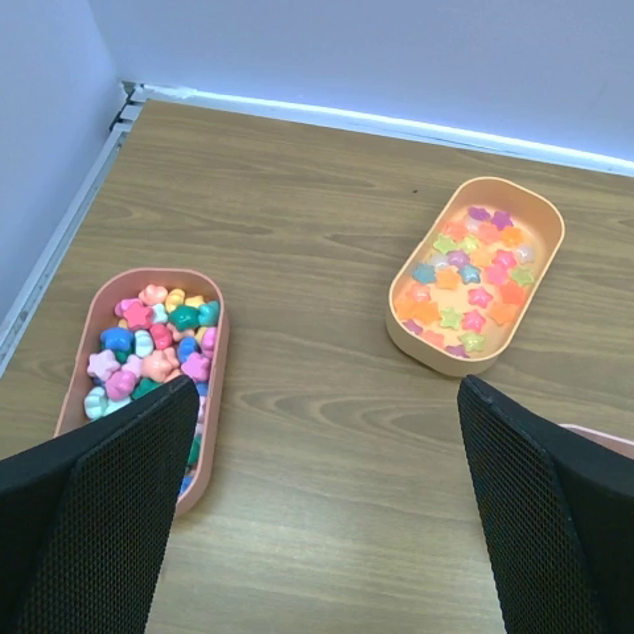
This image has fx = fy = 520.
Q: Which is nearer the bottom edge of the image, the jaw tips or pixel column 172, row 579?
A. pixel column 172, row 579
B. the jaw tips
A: A
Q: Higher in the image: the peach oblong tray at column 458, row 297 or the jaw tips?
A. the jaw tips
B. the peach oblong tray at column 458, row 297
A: B
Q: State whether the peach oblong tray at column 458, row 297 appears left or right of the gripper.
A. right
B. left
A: A
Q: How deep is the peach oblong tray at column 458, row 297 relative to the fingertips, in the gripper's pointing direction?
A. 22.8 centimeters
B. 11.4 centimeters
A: A
